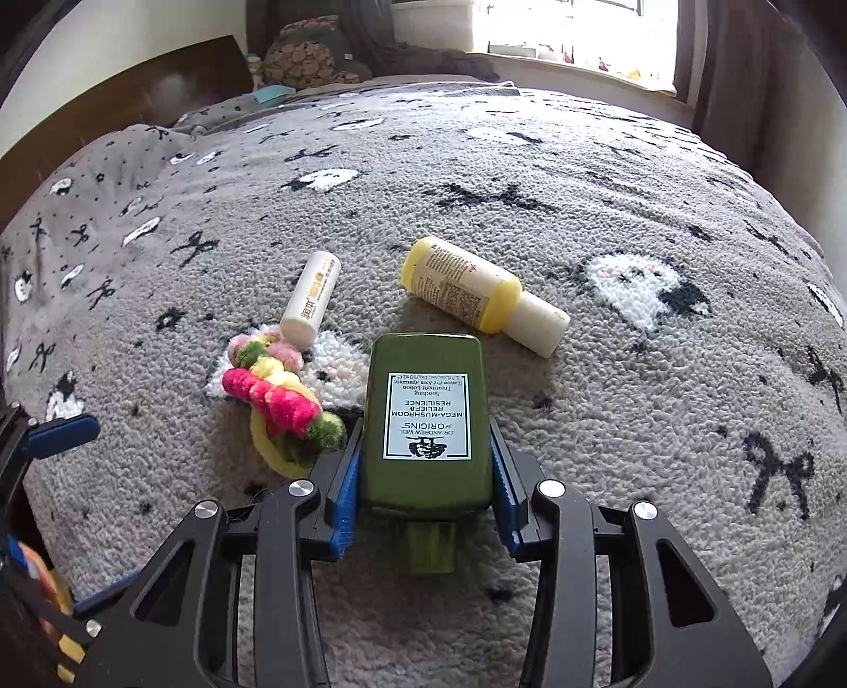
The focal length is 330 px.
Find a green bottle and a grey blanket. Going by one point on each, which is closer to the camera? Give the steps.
Green bottle: at (427, 440), depth ≈ 9.5 cm
Grey blanket: at (692, 388), depth ≈ 12.2 cm
Depths: 9.5 < 12.2
Closer: green bottle
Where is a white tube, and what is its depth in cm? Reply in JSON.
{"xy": [307, 307], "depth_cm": 15.2}
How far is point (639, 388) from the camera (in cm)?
12.8
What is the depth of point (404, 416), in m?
0.100
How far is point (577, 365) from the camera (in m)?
0.140
